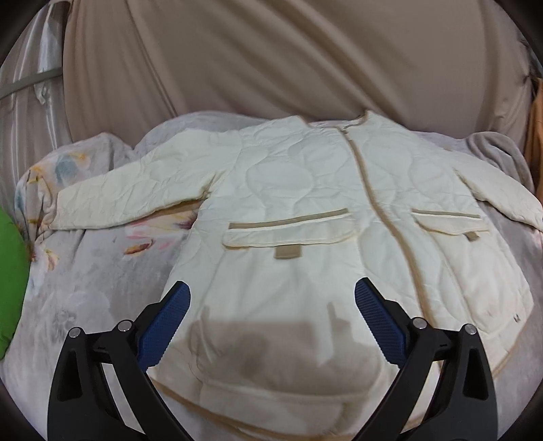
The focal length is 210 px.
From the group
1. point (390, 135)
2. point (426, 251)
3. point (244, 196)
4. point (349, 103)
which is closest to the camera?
point (426, 251)

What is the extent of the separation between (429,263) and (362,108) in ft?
1.536

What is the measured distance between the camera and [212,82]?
43.4 centimetres

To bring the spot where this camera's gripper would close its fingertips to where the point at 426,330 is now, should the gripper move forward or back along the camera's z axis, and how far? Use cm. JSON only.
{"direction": "back", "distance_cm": 7.4}

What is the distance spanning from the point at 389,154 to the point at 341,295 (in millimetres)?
297

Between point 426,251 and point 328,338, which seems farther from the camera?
point 426,251

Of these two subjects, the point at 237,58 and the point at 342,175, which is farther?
the point at 237,58

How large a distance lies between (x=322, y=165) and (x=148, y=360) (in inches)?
13.42

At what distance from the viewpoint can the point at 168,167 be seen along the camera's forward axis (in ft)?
1.169

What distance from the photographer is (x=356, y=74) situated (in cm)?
39.7

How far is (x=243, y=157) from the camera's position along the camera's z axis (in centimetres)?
36.6

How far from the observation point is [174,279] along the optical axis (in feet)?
0.641

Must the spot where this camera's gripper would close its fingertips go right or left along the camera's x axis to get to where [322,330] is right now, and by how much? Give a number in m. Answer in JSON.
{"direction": "right", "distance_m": 0.040}

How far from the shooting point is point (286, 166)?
0.339 meters

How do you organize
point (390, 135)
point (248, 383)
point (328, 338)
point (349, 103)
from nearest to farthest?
point (248, 383)
point (328, 338)
point (390, 135)
point (349, 103)

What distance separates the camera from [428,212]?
9.49 inches

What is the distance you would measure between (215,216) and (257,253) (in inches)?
3.74

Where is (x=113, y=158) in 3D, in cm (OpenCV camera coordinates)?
(-46.2, -18.2, 46.2)

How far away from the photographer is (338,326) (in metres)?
0.147

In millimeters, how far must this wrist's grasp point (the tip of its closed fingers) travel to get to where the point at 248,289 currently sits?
62

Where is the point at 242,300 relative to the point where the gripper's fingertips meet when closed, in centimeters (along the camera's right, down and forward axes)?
(-2.5, 3.5, 4.3)

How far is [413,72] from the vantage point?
13.99 inches

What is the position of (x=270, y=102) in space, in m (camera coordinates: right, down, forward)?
(-0.001, -0.307, 0.484)

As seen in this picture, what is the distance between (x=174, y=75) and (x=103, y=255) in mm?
464

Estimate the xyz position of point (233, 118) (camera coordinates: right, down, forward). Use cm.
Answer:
(-10.0, -26.8, 49.5)

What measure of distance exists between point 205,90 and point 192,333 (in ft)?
1.776

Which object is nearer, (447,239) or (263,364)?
(263,364)
